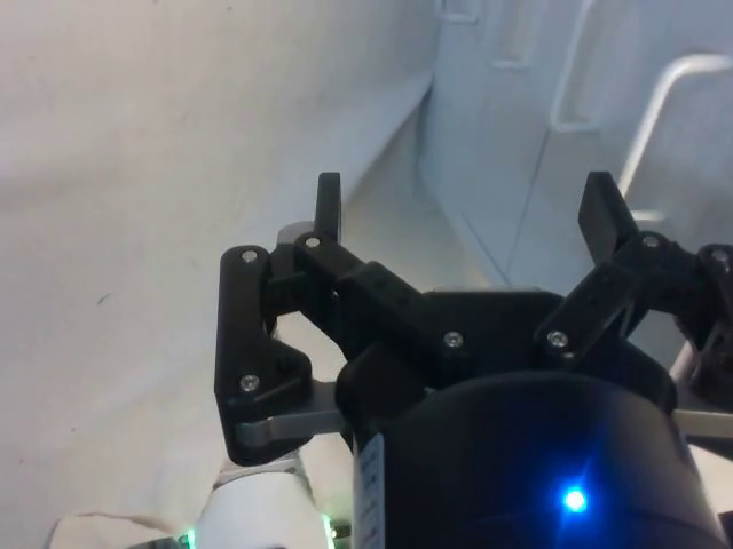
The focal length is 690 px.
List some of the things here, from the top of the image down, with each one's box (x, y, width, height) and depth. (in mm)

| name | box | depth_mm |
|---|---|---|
| grey cabinet | [421, 0, 161, 283] | 420 |
| grey cabinet | [509, 1, 224, 363] | 281 |

